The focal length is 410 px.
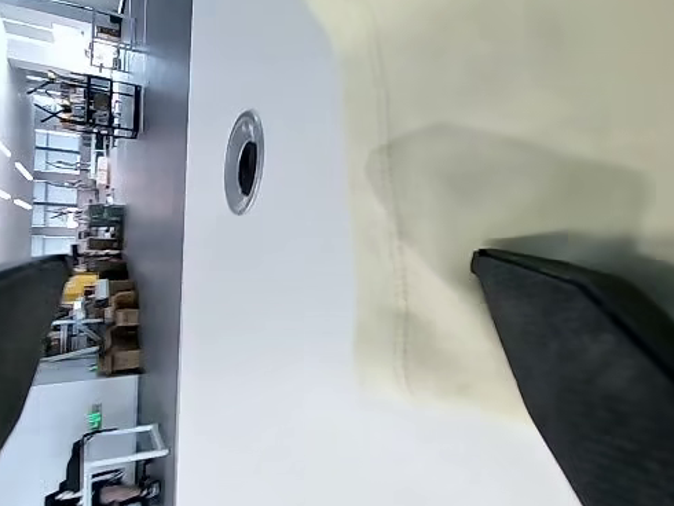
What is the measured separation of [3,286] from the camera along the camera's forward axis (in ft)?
0.22

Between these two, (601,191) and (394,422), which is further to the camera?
(394,422)

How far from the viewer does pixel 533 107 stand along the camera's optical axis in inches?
3.65

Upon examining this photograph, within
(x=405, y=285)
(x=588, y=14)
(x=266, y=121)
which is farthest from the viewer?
(x=266, y=121)

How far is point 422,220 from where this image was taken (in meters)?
0.12

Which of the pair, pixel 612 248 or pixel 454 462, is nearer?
pixel 612 248

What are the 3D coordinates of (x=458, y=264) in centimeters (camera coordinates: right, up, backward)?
(3.0, -0.3, -10.7)

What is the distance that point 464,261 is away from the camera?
0.347 ft

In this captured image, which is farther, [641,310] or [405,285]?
[405,285]

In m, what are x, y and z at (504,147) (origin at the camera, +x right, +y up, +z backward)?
(0.038, 0.024, -0.098)

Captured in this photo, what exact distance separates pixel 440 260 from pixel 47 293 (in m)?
0.09

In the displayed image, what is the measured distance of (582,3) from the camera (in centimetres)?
8.4

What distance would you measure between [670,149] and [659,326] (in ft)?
0.10

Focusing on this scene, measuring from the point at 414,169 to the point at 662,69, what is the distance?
0.06m

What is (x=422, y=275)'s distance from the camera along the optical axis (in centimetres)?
11.8

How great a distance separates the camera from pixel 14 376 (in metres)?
0.07

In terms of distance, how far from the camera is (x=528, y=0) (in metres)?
0.09

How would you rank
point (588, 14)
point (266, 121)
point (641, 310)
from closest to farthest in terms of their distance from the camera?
point (641, 310) < point (588, 14) < point (266, 121)

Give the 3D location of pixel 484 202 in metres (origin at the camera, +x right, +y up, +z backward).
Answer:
(0.035, 0.012, -0.102)

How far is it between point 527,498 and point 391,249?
0.07 meters

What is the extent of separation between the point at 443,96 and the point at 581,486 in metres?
0.09

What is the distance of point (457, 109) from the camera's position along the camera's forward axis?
0.11 m

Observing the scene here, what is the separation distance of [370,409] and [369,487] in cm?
2.8
